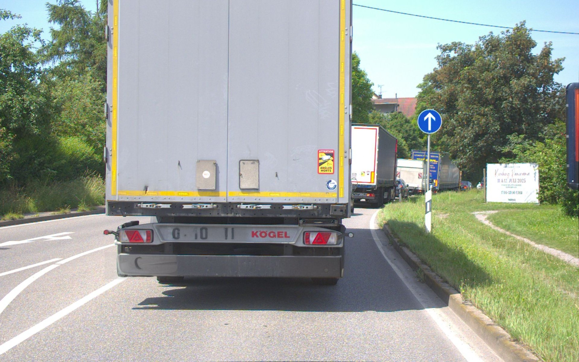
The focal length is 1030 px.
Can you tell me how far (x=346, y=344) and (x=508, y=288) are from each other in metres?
2.86

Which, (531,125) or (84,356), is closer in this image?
(84,356)

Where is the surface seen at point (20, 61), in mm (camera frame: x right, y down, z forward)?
(-8136, -3508, 31427)

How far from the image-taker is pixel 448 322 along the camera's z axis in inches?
405

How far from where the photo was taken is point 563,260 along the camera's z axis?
20.4 m

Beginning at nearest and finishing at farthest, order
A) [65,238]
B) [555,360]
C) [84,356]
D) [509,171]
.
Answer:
[555,360]
[84,356]
[65,238]
[509,171]

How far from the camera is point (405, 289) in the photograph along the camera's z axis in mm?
13230

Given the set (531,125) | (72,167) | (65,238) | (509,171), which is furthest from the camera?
(531,125)

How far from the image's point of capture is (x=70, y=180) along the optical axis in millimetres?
36738

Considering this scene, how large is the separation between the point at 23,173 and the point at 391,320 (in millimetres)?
24015

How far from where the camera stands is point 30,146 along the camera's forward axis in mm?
32998

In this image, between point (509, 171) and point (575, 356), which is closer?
point (575, 356)

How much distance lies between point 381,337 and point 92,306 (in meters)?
3.55

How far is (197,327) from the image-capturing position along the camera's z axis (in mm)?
9803

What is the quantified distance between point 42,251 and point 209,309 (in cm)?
808

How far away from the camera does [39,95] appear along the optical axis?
104 ft

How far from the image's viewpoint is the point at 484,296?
34.5 feet

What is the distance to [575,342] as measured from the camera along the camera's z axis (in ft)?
25.4

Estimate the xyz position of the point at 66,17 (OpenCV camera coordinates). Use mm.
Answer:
(-11984, -8629, 55985)

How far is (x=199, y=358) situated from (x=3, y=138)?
22393mm

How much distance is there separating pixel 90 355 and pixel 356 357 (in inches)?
85.3

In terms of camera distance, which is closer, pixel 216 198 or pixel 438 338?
pixel 438 338

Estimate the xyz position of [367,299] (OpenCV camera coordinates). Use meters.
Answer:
(0.94, 1.43, 12.17)
